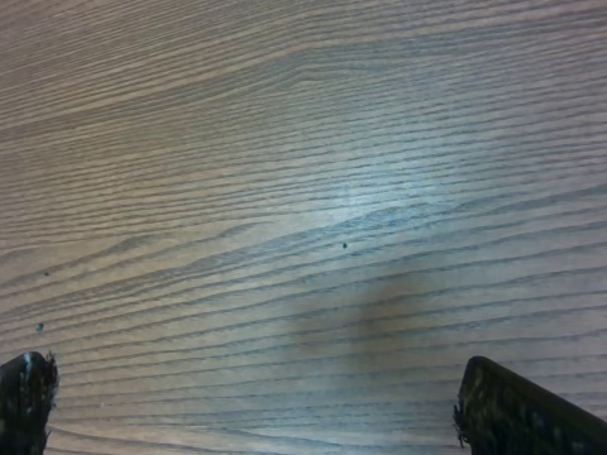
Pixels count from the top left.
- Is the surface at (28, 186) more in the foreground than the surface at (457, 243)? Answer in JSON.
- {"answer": false}
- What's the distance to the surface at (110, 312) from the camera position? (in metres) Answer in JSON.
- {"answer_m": 0.26}
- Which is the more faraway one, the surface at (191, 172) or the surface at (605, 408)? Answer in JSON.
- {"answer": "surface at (191, 172)"}
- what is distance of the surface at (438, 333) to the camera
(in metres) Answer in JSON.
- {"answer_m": 0.22}
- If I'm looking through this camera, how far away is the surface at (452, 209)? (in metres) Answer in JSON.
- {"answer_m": 0.23}
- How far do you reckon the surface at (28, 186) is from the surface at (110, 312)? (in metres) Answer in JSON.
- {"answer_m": 0.12}
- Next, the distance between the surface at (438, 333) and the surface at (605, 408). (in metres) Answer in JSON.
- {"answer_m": 0.08}
